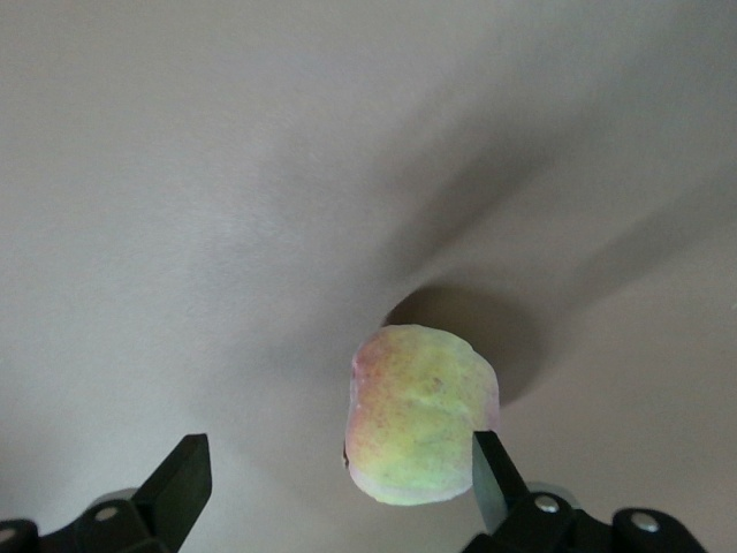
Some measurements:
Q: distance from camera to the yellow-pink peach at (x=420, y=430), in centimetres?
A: Around 16.7 centimetres
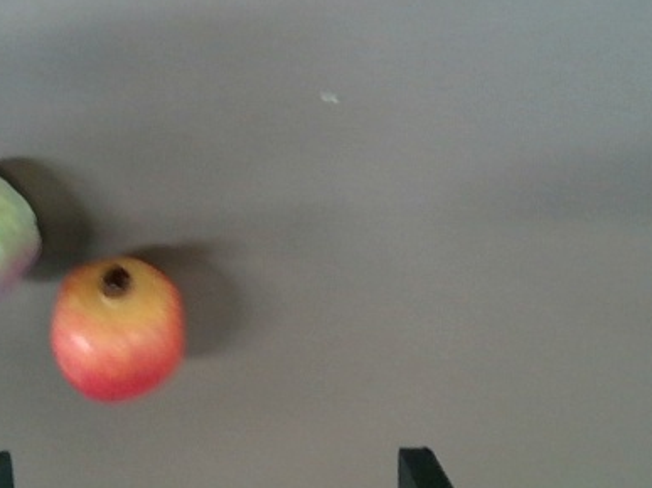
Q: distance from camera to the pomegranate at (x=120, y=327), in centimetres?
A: Around 32.4 centimetres
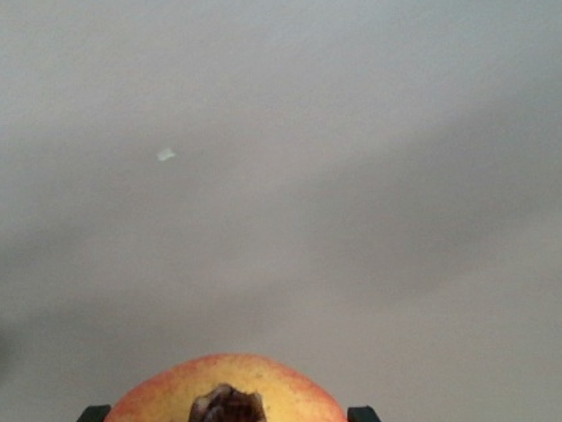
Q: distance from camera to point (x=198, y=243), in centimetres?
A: Around 28.3 centimetres
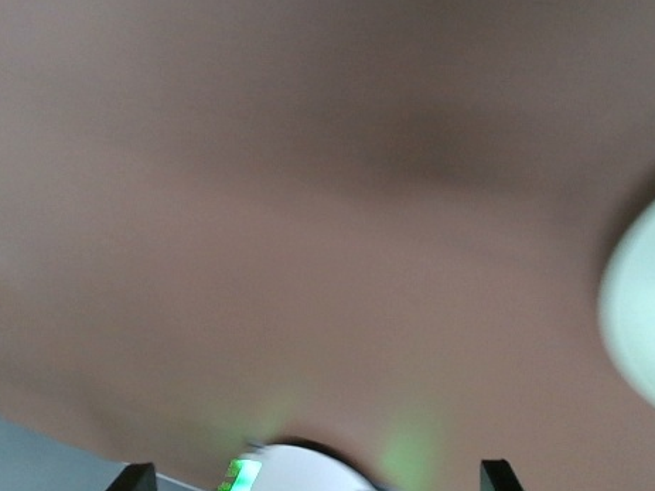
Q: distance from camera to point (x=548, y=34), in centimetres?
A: Around 26.2 centimetres
